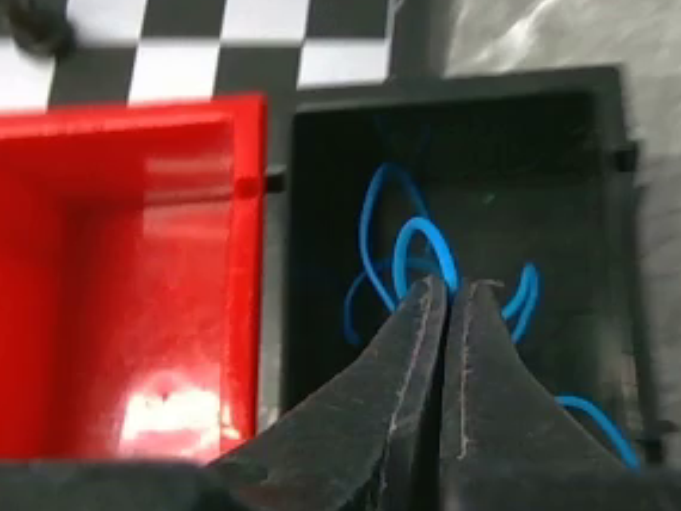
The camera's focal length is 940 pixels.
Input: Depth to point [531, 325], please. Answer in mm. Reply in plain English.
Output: The camera is separated from point [531, 325] by 353 millimetres.
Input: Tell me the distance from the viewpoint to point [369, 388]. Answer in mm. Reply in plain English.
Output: Measured from the camera, point [369, 388] is 100 millimetres away.
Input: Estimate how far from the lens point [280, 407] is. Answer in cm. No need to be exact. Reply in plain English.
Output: Along the camera's viewing axis, point [280, 407] is 29 centimetres out.
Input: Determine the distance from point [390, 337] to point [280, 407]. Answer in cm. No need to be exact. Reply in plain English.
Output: The direct distance between point [390, 337] and point [280, 407] works out to 18 centimetres.
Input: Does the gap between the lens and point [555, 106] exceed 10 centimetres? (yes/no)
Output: yes
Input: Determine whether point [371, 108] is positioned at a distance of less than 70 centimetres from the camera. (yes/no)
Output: yes
